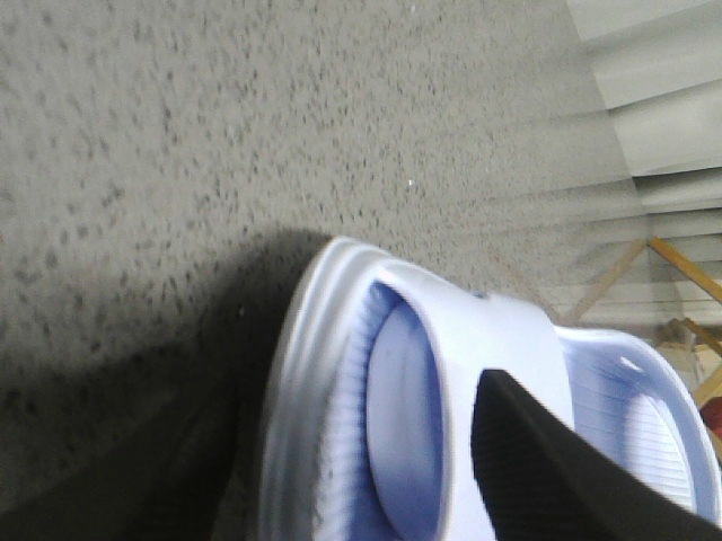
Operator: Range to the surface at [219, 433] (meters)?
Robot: 0.096 meters
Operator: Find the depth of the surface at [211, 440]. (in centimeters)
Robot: 9.2 centimeters
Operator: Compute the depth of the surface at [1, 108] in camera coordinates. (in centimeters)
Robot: 10.5 centimeters
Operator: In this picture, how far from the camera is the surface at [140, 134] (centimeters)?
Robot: 13.0 centimeters
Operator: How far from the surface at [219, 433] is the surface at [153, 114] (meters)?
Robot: 0.078 meters
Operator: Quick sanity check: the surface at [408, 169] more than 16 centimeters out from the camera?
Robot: yep
